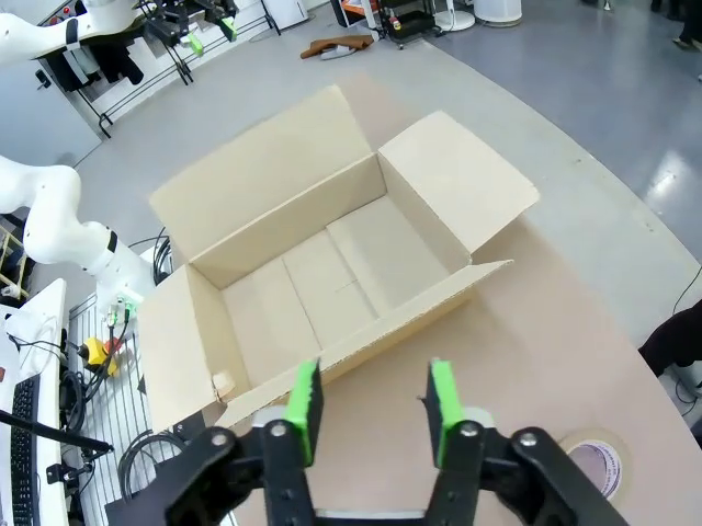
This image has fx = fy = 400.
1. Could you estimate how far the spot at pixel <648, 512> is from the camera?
31.6 centimeters.
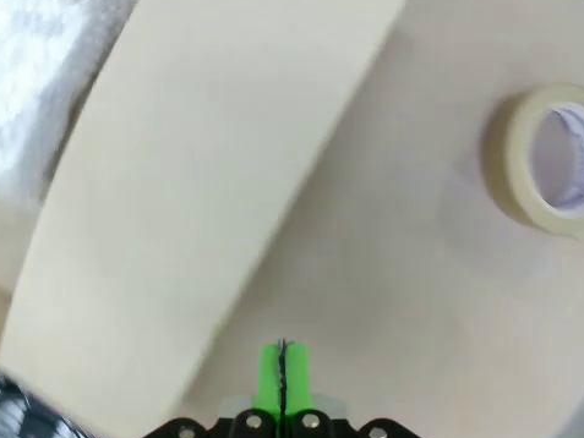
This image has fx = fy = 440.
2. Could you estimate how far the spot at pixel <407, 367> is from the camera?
34.3 centimeters.
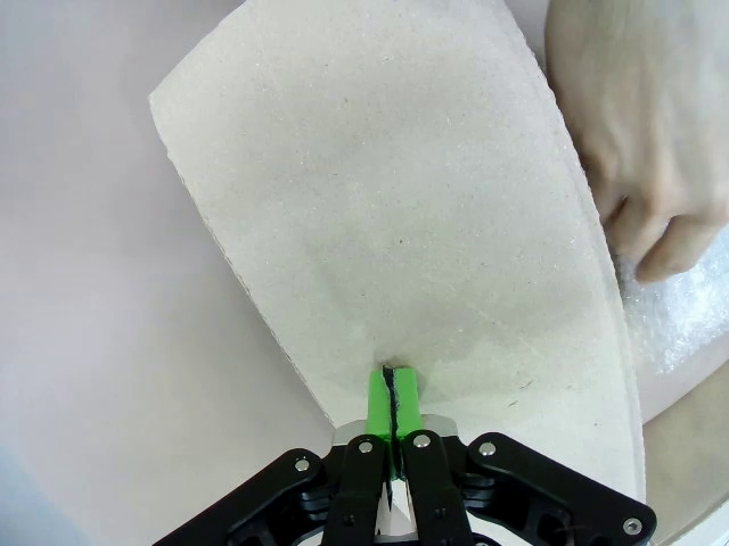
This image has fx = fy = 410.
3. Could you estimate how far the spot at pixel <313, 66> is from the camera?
11.4 centimeters.
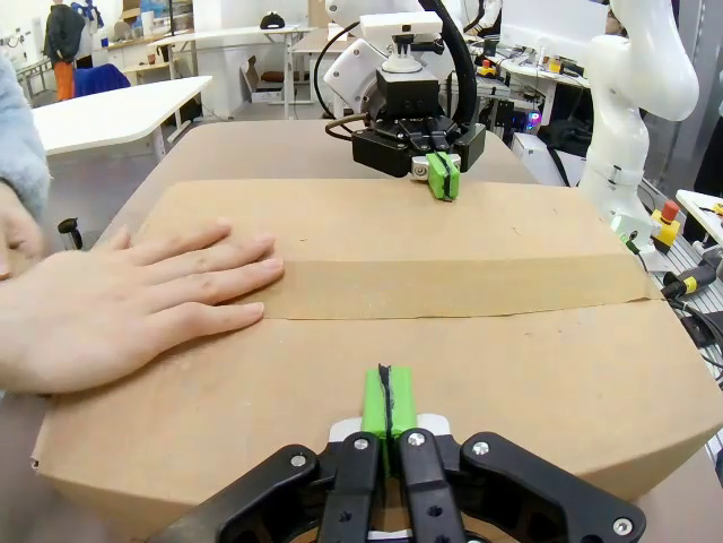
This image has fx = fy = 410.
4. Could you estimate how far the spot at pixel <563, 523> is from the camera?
6.9 centimeters.
